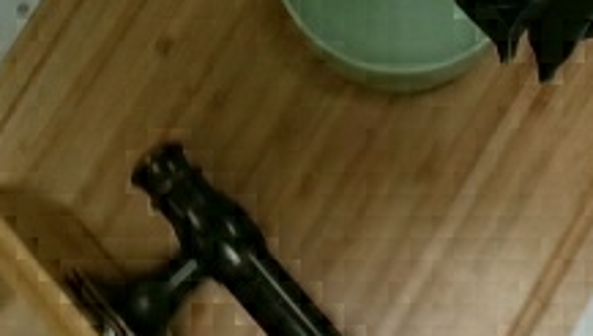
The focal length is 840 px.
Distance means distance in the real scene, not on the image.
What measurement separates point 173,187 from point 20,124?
126 millimetres

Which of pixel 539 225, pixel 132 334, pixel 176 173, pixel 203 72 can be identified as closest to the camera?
pixel 132 334

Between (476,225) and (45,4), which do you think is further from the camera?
(45,4)

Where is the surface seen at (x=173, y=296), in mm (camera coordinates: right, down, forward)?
(-47, 49, 327)

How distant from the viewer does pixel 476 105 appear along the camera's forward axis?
397mm

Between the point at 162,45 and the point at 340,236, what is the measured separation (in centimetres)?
12.7

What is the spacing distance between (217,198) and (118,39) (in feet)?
0.419

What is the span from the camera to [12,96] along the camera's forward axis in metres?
0.422

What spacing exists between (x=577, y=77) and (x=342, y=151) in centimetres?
11.7

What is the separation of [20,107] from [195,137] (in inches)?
3.37

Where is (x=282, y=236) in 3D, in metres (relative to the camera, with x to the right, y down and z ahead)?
(-0.006, 0.032, 0.398)

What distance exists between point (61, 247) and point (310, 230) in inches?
4.41

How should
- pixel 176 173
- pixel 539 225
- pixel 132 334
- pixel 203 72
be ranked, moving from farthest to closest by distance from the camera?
1. pixel 203 72
2. pixel 539 225
3. pixel 176 173
4. pixel 132 334

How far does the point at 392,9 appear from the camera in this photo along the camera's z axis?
0.407 meters

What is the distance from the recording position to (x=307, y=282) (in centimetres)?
39.3

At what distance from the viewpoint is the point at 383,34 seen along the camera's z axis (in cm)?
40.5

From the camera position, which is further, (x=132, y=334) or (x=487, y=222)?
(x=487, y=222)

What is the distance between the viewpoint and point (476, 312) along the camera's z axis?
38.2 cm

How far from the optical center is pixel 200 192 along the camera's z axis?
1.088 ft

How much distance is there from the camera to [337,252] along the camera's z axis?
39.4cm

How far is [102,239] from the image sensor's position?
407 mm

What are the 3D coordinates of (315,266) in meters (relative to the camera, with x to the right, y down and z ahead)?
(0.009, 0.046, 0.394)

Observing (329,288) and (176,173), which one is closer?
(176,173)
